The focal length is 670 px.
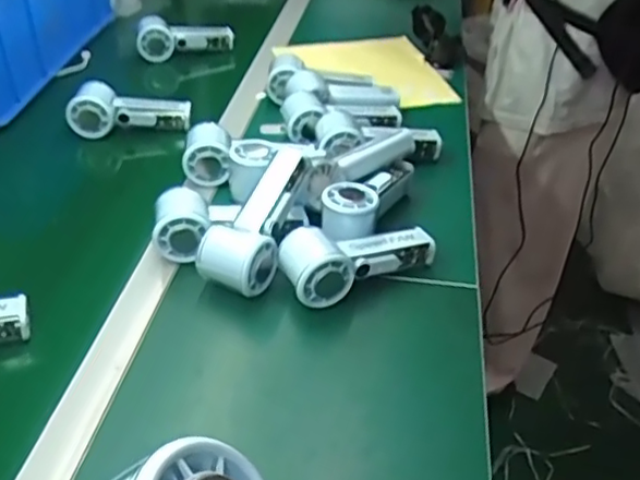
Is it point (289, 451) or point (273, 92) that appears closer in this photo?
point (289, 451)

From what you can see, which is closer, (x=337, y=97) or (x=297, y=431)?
(x=297, y=431)

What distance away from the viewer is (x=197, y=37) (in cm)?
117.8

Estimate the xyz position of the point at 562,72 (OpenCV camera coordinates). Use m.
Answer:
(0.329, -0.227, 0.917)

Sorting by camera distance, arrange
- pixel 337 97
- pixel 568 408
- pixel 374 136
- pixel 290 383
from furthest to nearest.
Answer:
pixel 568 408 > pixel 337 97 > pixel 374 136 > pixel 290 383

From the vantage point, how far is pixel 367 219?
2.209 feet

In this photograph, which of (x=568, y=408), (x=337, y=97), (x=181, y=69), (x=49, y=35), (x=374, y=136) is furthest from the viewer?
(x=568, y=408)

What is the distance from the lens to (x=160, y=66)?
1172 millimetres

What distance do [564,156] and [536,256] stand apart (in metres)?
0.230

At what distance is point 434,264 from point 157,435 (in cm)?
31.7

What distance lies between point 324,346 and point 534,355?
1.153 metres

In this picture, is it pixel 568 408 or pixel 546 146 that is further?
pixel 568 408

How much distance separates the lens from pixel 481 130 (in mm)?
1185

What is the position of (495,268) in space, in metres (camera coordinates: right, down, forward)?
(0.327, 0.054, 1.249)

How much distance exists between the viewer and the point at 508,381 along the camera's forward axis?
1.471m

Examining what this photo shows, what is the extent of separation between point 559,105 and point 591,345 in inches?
34.34

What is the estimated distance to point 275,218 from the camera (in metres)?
0.658

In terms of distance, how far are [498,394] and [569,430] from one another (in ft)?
0.547

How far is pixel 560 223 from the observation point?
123.6 centimetres

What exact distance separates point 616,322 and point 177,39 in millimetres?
1268

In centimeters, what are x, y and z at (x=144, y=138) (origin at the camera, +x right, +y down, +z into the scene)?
(-24.2, -14.0, 93.3)

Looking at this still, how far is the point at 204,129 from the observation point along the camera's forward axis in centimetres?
81.0

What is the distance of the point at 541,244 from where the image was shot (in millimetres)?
1254
